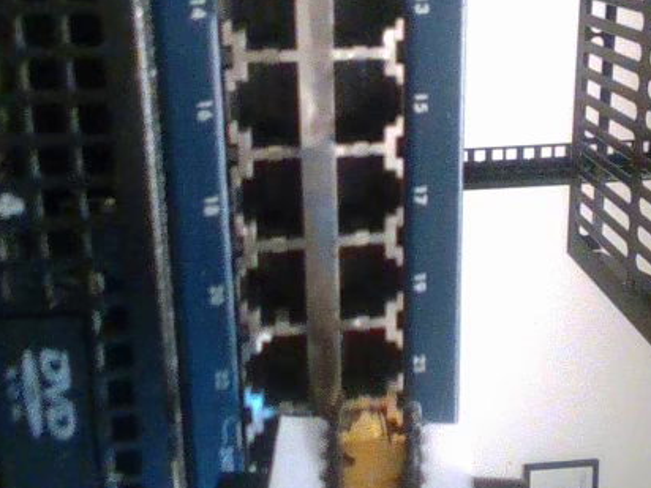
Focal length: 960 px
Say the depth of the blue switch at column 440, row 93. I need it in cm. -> 14.3 centimetres.
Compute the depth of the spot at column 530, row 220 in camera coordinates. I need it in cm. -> 298.9 centimetres or so.
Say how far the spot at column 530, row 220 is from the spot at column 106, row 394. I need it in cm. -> I'd say 292.7 centimetres.
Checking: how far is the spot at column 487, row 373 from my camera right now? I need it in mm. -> Around 3228 millimetres.
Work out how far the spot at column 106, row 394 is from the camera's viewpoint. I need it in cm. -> That's 14.3 centimetres.
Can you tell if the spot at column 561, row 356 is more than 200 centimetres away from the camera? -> yep
